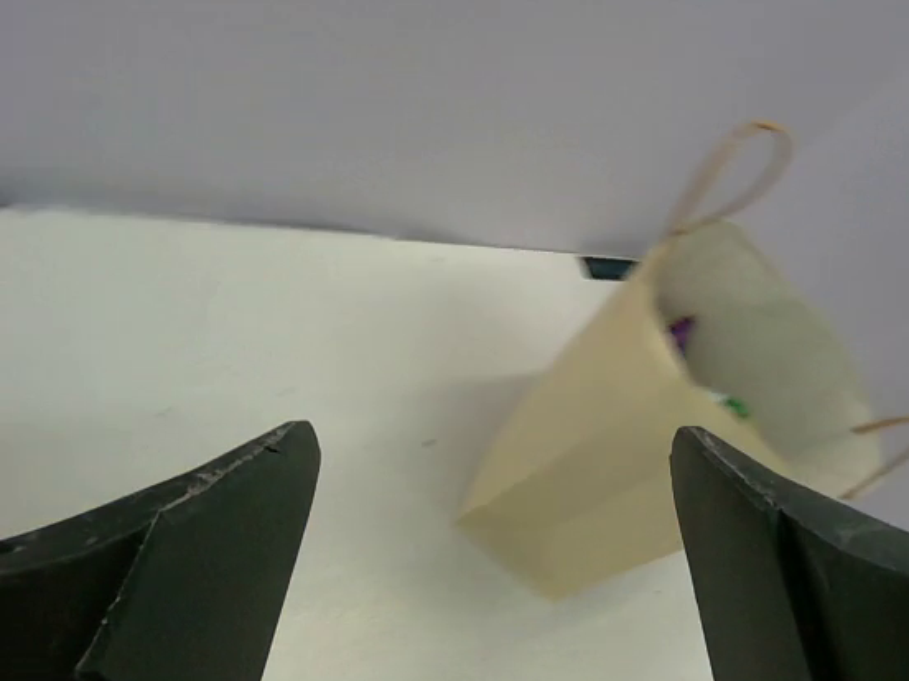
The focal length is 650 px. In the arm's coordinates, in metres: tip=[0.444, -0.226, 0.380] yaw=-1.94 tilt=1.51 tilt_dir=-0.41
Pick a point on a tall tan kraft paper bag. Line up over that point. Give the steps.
Tall tan kraft paper bag: pixel (601, 459)
Where the gripper would land: (195, 671)
Gap right in the image ≈ 0.198 m
Gap up in the image ≈ 0.130 m
Image right, in the arm's axes = (cos(yaw), sin(yaw)) = (cos(-1.94), sin(-1.94)) = (-0.361, -0.933)
Image up, in the arm's axes = (-sin(yaw), cos(yaw)) = (0.933, -0.361)
Move = gap right × image right + gap up × image up = 0.198 × (-0.361, -0.933) + 0.130 × (0.933, -0.361) = (0.050, -0.232) m
Goal = tip + move = (0.444, -0.226) + (0.050, -0.232) = (0.494, -0.458) m
Length of the move = √(0.050² + (-0.232)²) = 0.237 m
Lined up already (within 0.02 m)? 0.237 ≥ 0.02, so no
